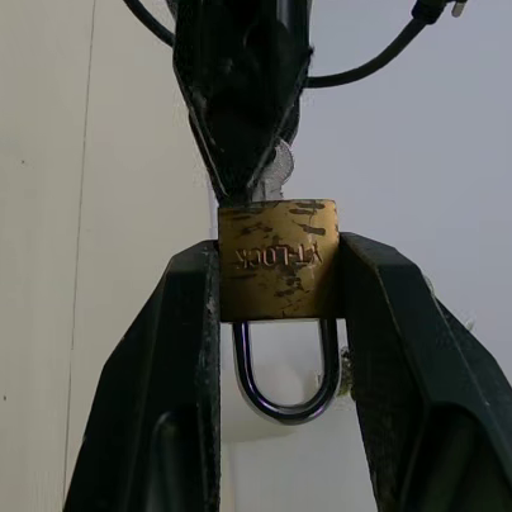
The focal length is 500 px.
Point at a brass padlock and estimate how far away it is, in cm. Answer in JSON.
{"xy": [276, 245], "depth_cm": 9.5}
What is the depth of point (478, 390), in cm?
6.1
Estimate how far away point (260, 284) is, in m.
0.094
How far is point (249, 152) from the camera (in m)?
0.096
